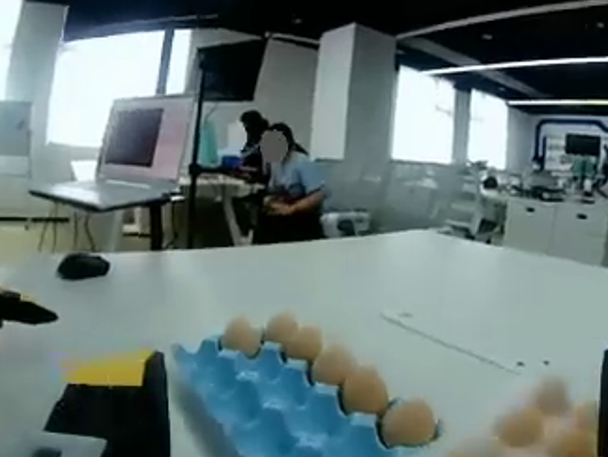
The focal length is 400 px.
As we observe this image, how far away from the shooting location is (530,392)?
0.273 meters

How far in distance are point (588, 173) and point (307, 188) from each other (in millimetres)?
4529

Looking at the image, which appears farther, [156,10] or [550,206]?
[550,206]

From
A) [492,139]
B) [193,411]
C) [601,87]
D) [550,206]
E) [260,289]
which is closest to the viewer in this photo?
[193,411]

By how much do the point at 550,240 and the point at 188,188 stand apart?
93.18 inches

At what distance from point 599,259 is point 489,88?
418.7 cm

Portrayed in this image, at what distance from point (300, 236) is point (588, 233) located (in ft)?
6.095

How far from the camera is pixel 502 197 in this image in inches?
104.01

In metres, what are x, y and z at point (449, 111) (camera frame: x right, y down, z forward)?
(2.253, -1.813, 5.654)

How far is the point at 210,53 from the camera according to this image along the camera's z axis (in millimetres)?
2060

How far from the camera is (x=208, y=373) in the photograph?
1.134 feet

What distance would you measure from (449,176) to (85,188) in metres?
1.880

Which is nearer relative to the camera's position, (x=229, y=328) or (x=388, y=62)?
(x=229, y=328)

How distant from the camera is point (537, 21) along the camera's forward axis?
3.322 m

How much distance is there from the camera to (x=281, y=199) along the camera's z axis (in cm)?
237.6

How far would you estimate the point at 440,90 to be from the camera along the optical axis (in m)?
5.562

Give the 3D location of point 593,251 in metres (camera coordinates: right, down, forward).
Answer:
(1.836, 0.217, 2.048)

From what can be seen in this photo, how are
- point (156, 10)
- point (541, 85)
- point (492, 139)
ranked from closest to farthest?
point (156, 10) < point (541, 85) < point (492, 139)

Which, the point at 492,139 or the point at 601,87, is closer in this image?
the point at 601,87

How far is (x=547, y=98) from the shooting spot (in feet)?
16.317

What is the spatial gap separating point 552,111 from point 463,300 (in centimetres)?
604.8

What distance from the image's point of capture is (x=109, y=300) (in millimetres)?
542

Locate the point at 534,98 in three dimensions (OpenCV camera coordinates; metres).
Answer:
(3.521, -1.968, 5.103)
